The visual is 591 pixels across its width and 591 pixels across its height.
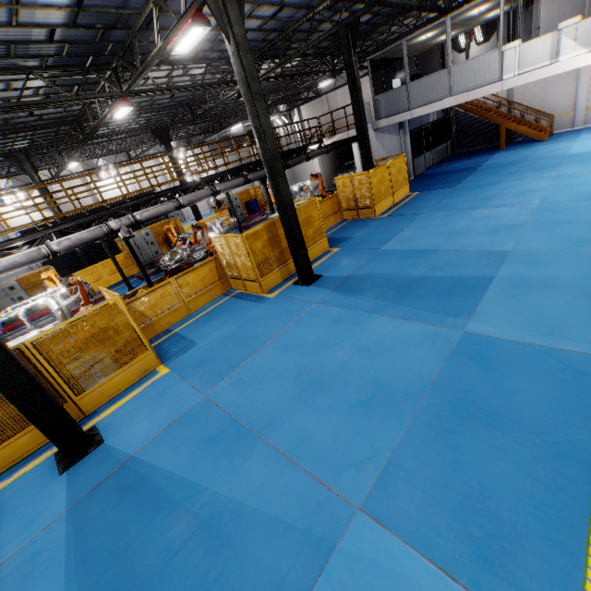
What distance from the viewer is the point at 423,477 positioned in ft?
12.6

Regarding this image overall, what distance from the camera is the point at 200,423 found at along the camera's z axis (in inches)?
230

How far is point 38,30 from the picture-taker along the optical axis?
8.58 m

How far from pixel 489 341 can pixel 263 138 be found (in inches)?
295

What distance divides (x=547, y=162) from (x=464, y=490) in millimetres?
17863

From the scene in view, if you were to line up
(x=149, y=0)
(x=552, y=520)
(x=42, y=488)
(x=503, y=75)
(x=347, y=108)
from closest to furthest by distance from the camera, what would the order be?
(x=552, y=520)
(x=42, y=488)
(x=149, y=0)
(x=503, y=75)
(x=347, y=108)

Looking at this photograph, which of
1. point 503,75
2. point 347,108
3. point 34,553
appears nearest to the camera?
point 34,553

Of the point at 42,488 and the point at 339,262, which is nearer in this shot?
the point at 42,488

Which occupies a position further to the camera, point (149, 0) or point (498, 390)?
point (149, 0)

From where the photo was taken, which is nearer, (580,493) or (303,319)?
(580,493)

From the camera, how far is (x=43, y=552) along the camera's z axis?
441cm

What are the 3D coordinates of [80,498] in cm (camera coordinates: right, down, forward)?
(-370, 349, 509)

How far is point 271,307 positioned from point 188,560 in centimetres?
646

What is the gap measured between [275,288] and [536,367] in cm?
761

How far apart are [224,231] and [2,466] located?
503 inches

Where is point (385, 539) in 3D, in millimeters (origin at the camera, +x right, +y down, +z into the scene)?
(1032, 2801, 3389)

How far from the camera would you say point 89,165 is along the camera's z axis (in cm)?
3014

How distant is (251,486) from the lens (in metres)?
4.40

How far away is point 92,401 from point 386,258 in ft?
31.1

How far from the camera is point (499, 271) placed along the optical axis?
7.52 metres

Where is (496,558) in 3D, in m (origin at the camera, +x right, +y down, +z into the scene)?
(2.04, 2.67, 3.00)

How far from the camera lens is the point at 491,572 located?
115 inches

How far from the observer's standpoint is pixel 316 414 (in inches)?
206
